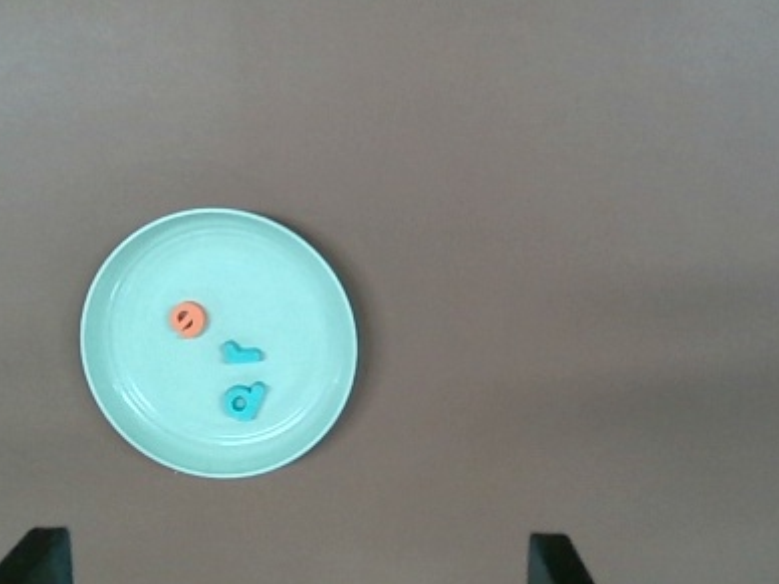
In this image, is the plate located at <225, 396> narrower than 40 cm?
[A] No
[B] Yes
B

